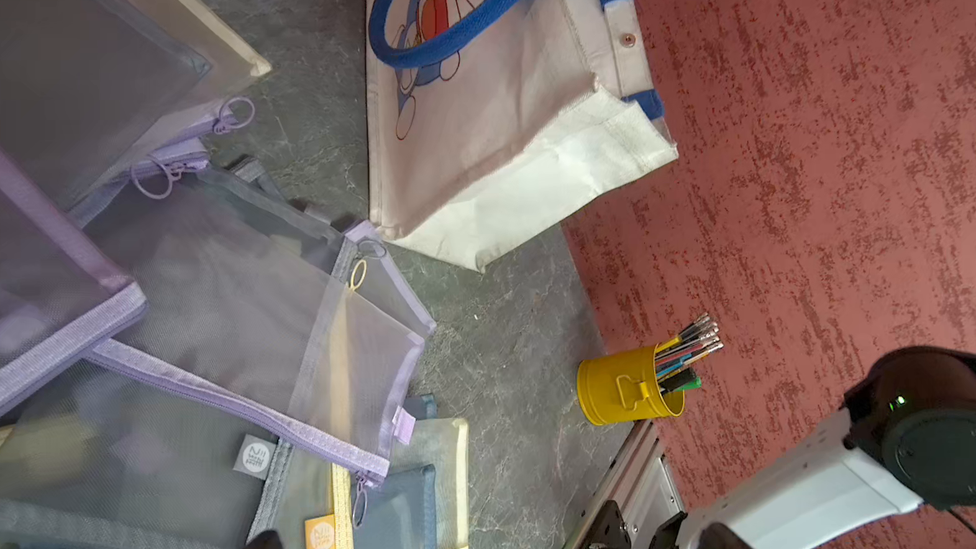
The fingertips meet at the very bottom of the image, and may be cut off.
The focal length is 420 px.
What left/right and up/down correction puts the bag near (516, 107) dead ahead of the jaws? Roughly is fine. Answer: 2 cm to the right, 7 cm up
